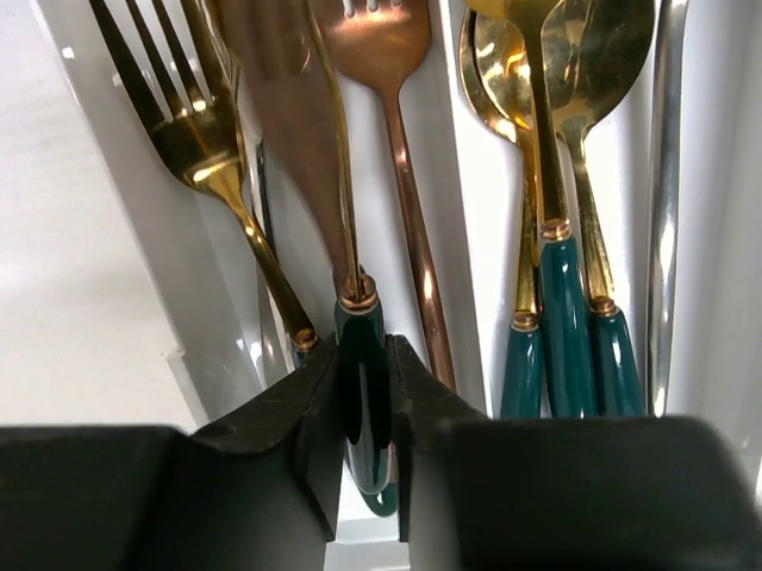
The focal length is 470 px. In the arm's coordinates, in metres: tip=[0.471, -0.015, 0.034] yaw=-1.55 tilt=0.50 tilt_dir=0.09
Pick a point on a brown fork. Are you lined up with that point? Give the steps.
Brown fork: pixel (379, 44)
Spot straight below the gripper: (366, 342)
Error right in the image: about 0.006 m
Error up in the image: about 0.085 m
Image right, in the arm's axes = (cos(yaw), sin(yaw)) = (cos(-1.55), sin(-1.55)) = (0.021, -1.000)
Image up, in the arm's axes = (-sin(yaw), cos(yaw)) = (1.000, 0.021)
Move = error right * image right + error up * image up = 0.006 * (0.021, -1.000) + 0.085 * (1.000, 0.021) = (0.085, -0.004) m
Target = tip + move = (0.471, -0.015) + (0.085, -0.004) = (0.556, -0.019) m
Distance to move = sqrt(0.085^2 + (-0.004)^2) = 0.085 m
Lined up (within 0.02 m)? 0.085 >= 0.02, so no
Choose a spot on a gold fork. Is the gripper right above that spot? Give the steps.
Gold fork: pixel (199, 142)
Spot straight below the gripper: (366, 342)
Error right in the image: about -0.043 m
Error up in the image: about 0.063 m
Image right, in the arm's axes = (cos(yaw), sin(yaw)) = (cos(-1.55), sin(-1.55)) = (0.021, -1.000)
Image up, in the arm's axes = (-sin(yaw), cos(yaw)) = (1.000, 0.021)
Move = error right * image right + error up * image up = -0.043 * (0.021, -1.000) + 0.063 * (1.000, 0.021) = (0.062, 0.044) m
Target = tip + move = (0.471, -0.015) + (0.062, 0.044) = (0.533, 0.029) m
Distance to move = sqrt(0.062^2 + 0.044^2) = 0.076 m
Lined up (within 0.02 m)? 0.076 >= 0.02, so no
